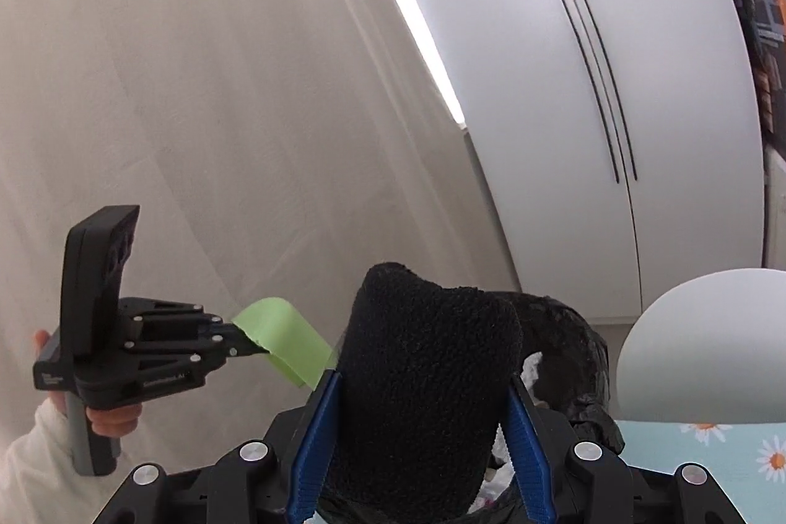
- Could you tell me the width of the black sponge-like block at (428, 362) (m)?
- 0.047 m
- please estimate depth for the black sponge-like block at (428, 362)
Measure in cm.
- 10.0 cm
